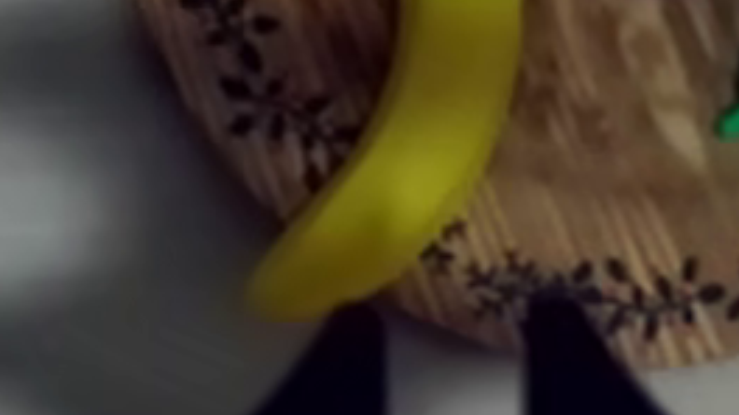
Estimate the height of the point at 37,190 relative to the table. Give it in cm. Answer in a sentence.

It's 0.0 cm up.

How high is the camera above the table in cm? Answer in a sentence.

It's 29.1 cm up.

